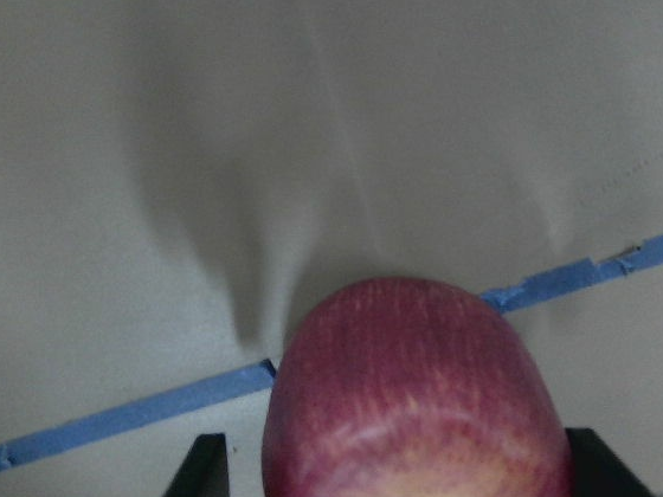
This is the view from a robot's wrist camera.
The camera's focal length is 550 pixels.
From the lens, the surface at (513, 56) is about 14cm away.
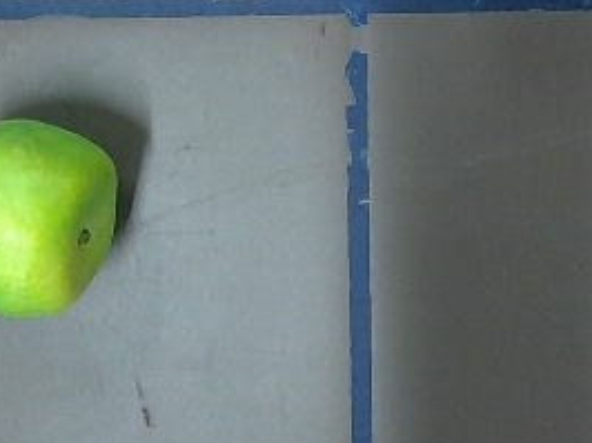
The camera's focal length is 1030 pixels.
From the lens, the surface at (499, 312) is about 48cm away.
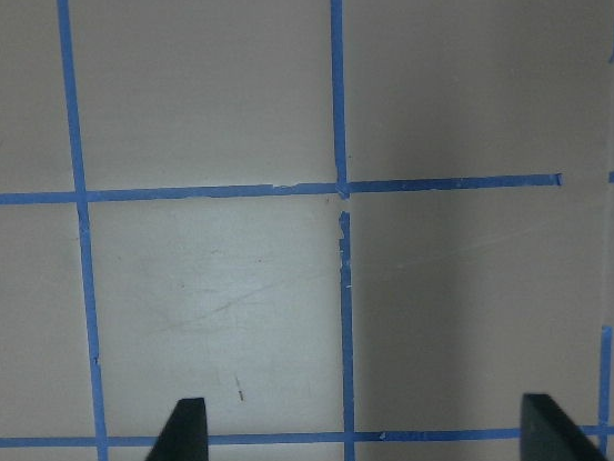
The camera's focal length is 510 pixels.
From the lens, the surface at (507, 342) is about 47cm away.
